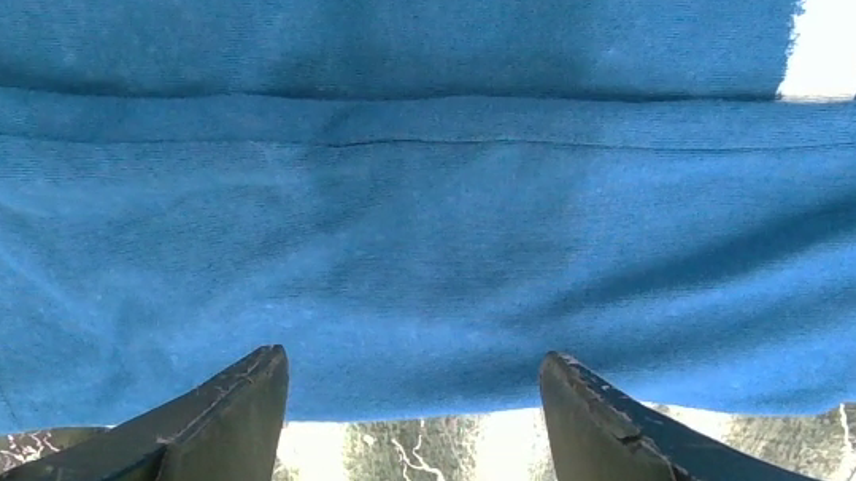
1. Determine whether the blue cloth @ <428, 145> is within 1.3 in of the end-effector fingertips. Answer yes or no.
no
